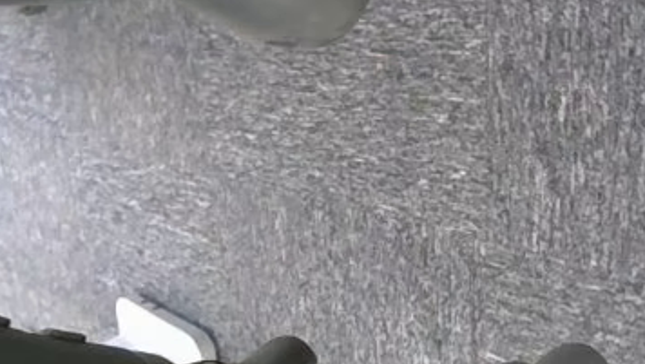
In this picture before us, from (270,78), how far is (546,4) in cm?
39.2

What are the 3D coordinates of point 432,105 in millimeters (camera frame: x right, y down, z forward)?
(107, -72, 757)

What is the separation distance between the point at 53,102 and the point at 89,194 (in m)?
0.185

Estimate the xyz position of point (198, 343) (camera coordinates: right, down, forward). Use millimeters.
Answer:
(-185, 244, 1173)

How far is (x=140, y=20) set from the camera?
115.9 centimetres

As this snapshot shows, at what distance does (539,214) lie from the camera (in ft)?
2.236

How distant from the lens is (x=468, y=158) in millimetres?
735

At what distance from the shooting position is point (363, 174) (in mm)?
850

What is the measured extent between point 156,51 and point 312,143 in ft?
1.139

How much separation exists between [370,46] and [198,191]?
0.419 meters

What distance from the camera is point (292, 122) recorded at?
0.929 meters

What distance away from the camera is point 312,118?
900mm

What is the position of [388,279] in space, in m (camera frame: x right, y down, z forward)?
(0.074, 0.108, 0.850)

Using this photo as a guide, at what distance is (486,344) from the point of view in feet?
2.484

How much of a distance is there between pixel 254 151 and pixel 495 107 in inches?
15.27

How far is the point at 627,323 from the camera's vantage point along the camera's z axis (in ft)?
2.064

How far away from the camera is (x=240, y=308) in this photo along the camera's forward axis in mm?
1105

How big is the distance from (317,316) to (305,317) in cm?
2.6
